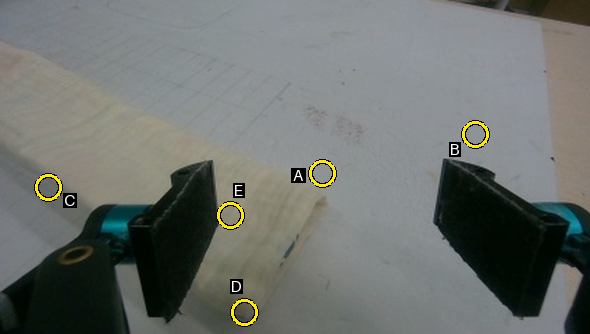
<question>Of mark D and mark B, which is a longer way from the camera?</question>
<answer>Mark B.</answer>
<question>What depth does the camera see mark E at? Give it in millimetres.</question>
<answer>154 mm.</answer>
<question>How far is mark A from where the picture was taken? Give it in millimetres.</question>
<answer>188 mm.</answer>
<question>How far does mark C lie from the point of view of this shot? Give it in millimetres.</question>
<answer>174 mm.</answer>
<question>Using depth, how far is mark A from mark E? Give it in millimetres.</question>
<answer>64 mm.</answer>
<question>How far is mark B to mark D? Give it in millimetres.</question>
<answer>193 mm.</answer>
